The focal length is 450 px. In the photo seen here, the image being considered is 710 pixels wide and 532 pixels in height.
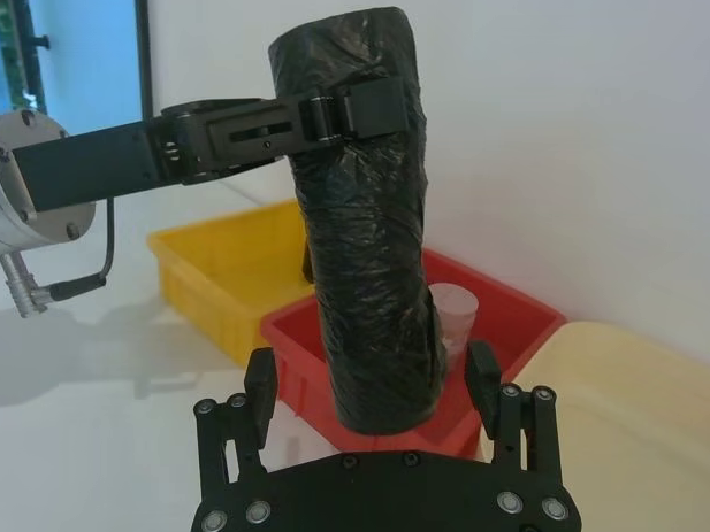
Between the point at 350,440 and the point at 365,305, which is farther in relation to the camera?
the point at 350,440

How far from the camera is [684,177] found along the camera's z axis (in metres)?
0.36

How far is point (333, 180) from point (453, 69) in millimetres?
367

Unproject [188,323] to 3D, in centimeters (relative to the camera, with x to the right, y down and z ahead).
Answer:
(-16.4, 5.7, 44.4)

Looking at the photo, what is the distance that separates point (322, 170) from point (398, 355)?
7.5 cm

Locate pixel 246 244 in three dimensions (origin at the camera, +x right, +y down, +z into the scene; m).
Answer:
(-0.129, -0.026, 0.541)

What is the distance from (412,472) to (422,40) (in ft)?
1.54

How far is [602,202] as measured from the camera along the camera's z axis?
1.332ft

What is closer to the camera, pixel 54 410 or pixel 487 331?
pixel 54 410

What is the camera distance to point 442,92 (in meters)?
0.48

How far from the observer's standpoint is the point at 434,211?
525mm

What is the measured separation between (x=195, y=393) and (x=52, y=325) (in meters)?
0.16

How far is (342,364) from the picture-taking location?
17.8cm

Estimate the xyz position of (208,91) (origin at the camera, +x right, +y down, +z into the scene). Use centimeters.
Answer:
(-24.5, -29.3, 75.2)

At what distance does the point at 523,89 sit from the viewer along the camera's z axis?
423 mm

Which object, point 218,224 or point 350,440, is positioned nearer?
point 350,440

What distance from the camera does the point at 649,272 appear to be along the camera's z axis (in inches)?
15.61

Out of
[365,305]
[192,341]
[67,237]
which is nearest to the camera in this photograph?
[365,305]

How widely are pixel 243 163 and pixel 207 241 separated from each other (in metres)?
0.37

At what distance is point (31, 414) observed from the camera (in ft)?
1.12

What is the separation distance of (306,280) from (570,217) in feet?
0.96

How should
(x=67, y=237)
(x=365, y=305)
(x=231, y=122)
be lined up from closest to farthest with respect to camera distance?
(x=231, y=122), (x=365, y=305), (x=67, y=237)

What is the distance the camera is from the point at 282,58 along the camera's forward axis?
15.4 cm
